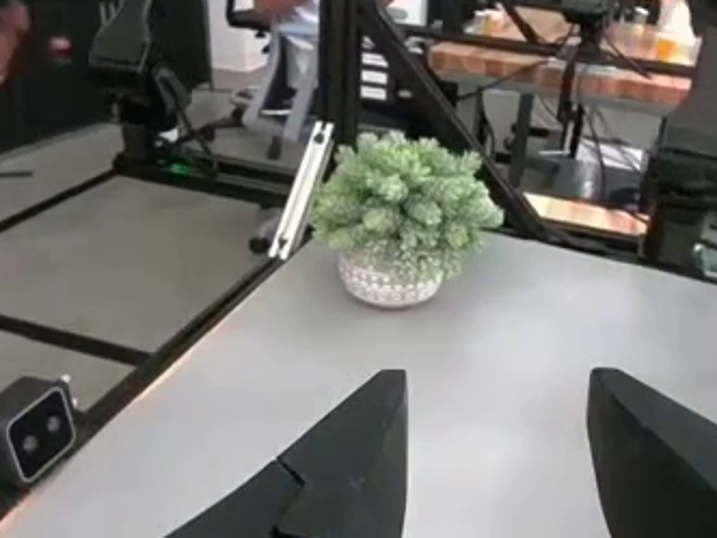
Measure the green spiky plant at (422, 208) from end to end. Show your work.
True size ≈ 13.2 cm
Opposite edges: (336, 172), (483, 234)
Size in the image = √((483 - 336)² + (234 - 172)²) = 160 px
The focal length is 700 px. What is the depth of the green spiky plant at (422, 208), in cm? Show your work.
Distance = focal length × true size / size in the image = 700 × 13.2 / 160 = 57.8 cm
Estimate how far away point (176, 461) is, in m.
0.435
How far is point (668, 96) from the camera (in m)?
1.551
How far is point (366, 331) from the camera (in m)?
0.584
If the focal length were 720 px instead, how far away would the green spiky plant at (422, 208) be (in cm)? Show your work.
Distance = focal length × true size / size in the image = 720 × 13.2 / 160 = 59.4 cm
